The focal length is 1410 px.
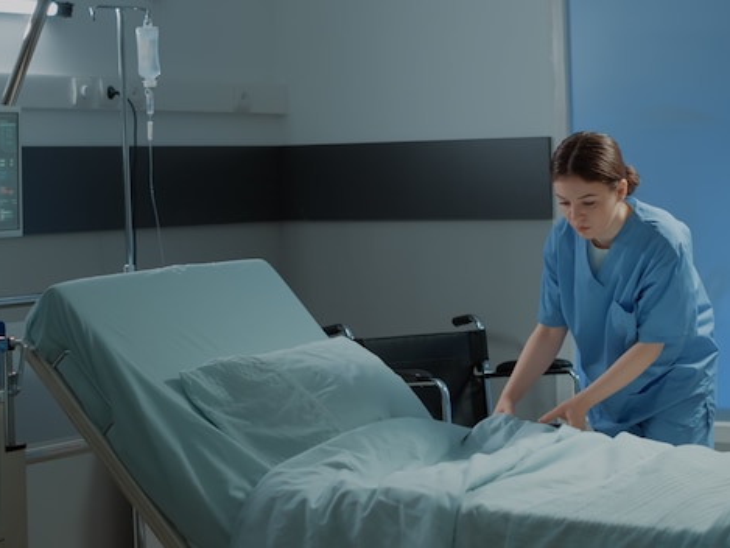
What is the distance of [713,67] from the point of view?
4641mm

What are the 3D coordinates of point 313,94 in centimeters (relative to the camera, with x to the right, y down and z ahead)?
(-20, -69, 545)

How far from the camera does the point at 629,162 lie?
4846 millimetres

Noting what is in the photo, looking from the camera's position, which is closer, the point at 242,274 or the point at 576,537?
the point at 576,537

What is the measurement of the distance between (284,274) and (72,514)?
8.07 feet

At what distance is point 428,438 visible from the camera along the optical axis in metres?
3.16

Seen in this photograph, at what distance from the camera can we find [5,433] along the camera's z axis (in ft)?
9.70

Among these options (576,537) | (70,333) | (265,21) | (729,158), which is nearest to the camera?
(576,537)

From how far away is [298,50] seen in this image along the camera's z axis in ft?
18.0

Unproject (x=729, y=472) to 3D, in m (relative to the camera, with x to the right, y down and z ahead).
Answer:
(0.72, 0.39, 2.77)

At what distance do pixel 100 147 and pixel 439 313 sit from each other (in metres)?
1.36

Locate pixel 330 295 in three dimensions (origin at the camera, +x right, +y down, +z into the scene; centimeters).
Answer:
(-13, 8, 549)

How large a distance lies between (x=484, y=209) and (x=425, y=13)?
0.76 metres

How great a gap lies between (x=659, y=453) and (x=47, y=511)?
136cm

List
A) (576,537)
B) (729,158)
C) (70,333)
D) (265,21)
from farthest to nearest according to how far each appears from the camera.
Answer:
(265,21) > (729,158) > (70,333) > (576,537)

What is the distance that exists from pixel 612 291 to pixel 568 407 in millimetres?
345

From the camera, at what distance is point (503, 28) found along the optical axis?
492 cm

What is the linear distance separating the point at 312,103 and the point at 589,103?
1.15 metres

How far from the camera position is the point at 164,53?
16.5ft

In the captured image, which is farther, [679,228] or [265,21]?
[265,21]

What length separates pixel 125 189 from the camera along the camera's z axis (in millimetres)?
4622

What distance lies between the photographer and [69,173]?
465cm
